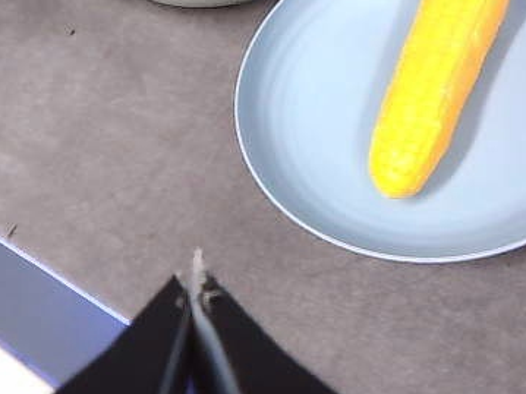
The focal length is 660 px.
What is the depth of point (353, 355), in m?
0.306
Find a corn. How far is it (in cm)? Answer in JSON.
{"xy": [463, 6], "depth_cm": 32.2}
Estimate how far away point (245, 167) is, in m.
0.376
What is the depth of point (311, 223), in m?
0.323
